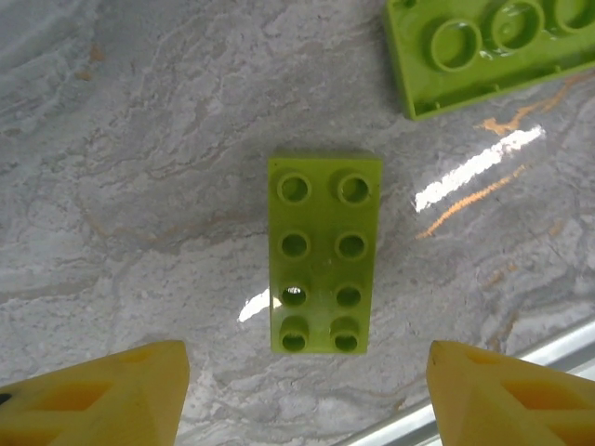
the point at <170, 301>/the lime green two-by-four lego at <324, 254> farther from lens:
The point at <170, 301>.
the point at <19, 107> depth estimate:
114 millimeters.
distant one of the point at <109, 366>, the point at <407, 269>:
The point at <407, 269>.
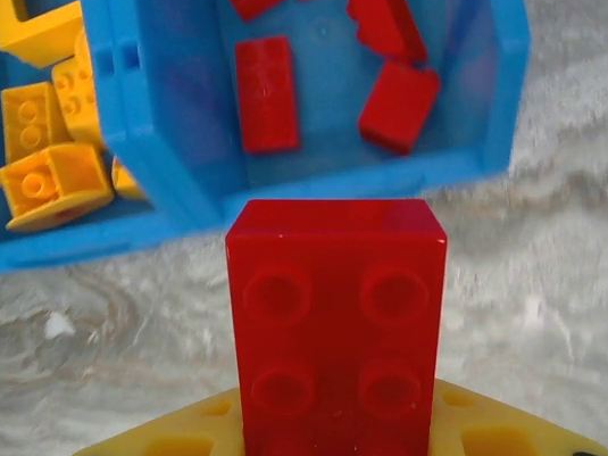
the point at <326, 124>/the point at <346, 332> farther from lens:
The point at <326, 124>.
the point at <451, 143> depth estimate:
246 millimeters.
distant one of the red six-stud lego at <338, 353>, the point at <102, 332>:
The point at <102, 332>.
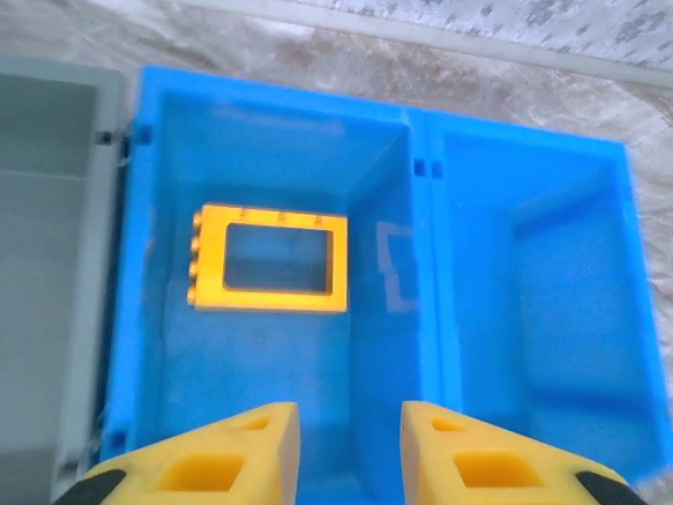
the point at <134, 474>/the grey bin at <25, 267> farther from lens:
The grey bin at <25, 267>.
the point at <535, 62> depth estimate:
461 millimeters.
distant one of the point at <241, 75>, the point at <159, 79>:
The point at <241, 75>.
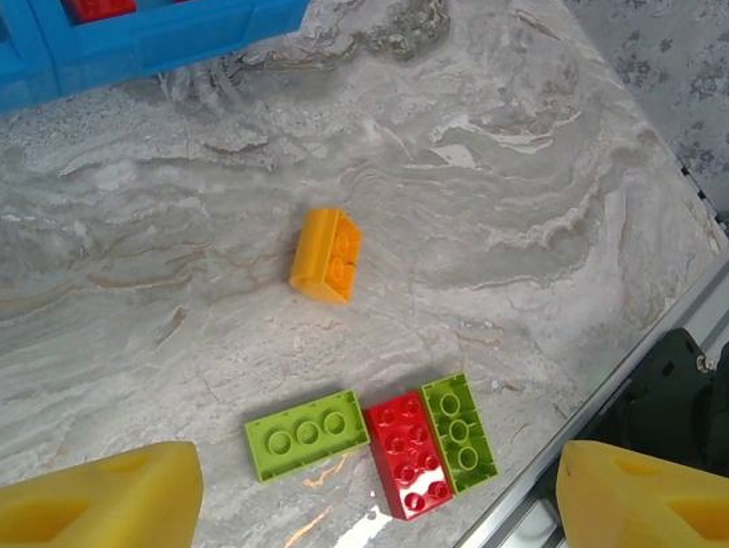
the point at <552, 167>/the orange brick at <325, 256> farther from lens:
The point at <552, 167>.
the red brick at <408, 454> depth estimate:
292 millimeters.
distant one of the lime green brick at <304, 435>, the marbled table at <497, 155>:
The marbled table.
